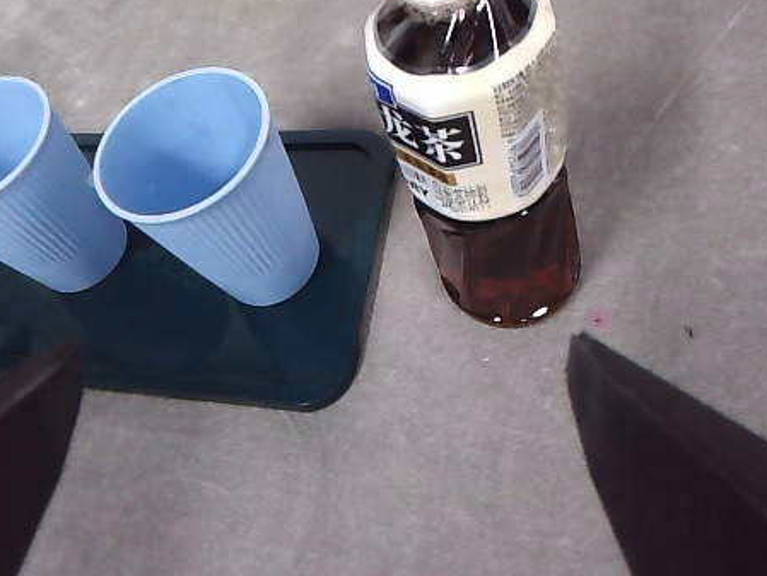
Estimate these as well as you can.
Can you tell me which way the gripper should slide sideways to avoid the bottle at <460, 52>? left
Tell me if the tray at <158, 329> is on the right or left side of the gripper as shown in the photo. left
Destination is the bottle. Moving the tray at <158, 329> there: closer to the camera or farther from the camera? closer
Which direction on screen, down or up, brings the bottle to the tray at <158, 329>? down
